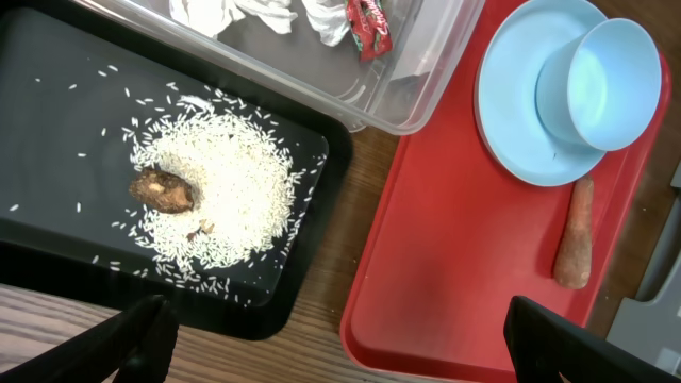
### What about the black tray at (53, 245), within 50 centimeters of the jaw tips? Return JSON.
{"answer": true}

